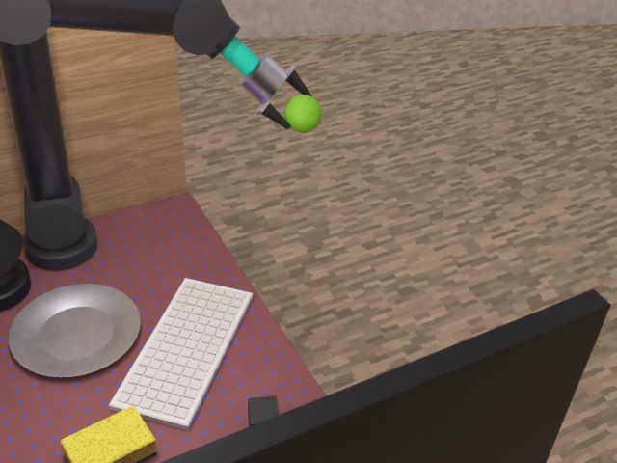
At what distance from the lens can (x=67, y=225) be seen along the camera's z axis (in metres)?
1.372

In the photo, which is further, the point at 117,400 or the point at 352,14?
the point at 352,14

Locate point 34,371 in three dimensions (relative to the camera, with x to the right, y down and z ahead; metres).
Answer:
(-0.434, 0.222, 1.215)

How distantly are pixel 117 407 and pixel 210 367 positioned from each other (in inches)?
6.23

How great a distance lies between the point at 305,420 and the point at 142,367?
0.765 metres

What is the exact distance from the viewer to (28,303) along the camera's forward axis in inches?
53.23

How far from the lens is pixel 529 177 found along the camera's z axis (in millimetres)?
3363

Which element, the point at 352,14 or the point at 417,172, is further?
the point at 352,14

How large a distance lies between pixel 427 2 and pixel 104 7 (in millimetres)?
3442

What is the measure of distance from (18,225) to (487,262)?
73.53 inches

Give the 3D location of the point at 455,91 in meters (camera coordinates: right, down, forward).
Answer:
(0.753, -0.718, 3.932)

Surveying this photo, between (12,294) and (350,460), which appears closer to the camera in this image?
(350,460)

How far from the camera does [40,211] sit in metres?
1.337

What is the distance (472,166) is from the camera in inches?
134.19

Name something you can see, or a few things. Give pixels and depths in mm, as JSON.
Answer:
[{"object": "sponge", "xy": [112, 441], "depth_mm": 1097}]

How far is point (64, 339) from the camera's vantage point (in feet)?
4.219

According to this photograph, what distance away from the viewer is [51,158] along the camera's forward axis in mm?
1301

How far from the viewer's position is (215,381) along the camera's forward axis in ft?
4.052
